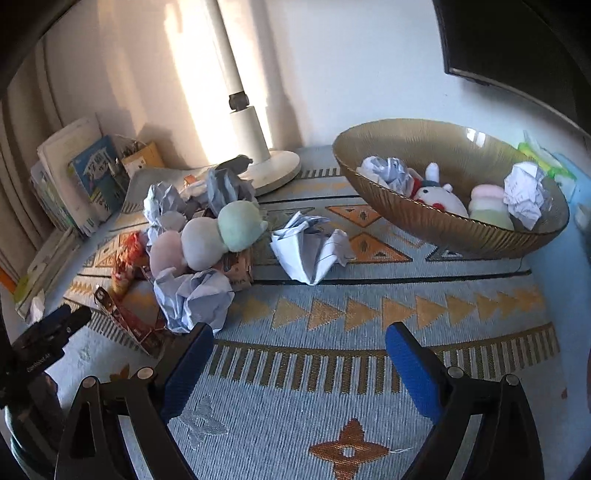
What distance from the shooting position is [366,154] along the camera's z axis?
9.65 inches

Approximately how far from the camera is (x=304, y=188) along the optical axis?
29.0 cm

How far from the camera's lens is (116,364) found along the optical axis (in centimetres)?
15.5

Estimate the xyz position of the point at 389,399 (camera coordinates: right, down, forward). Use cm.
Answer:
(5.4, 8.2, 11.1)

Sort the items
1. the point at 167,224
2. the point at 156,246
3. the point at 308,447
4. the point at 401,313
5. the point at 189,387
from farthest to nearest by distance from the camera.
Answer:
the point at 167,224, the point at 156,246, the point at 401,313, the point at 308,447, the point at 189,387

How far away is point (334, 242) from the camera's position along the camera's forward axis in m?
0.159

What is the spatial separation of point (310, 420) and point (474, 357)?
11.5 centimetres

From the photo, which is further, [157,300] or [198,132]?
[198,132]

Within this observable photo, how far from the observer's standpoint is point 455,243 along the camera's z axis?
135mm

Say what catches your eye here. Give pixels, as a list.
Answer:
- dark screen [518, 48]
- green tissue box [543, 154]

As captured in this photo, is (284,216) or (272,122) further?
(272,122)

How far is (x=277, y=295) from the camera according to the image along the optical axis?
7.15 inches

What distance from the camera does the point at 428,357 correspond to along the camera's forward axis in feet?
0.242

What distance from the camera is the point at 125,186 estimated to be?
452 millimetres

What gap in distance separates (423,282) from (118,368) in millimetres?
288

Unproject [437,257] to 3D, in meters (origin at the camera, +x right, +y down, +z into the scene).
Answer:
(0.121, -0.004, 0.173)

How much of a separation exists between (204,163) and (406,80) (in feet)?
1.465

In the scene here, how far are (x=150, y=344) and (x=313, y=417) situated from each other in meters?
0.144
